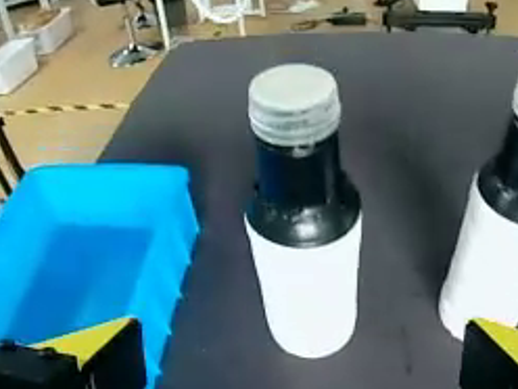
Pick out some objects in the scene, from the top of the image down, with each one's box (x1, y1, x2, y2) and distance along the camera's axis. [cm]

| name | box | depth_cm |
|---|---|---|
| white storage bin | [23, 6, 75, 56] | 257.1 |
| black and white bottle | [246, 65, 361, 358] | 20.8 |

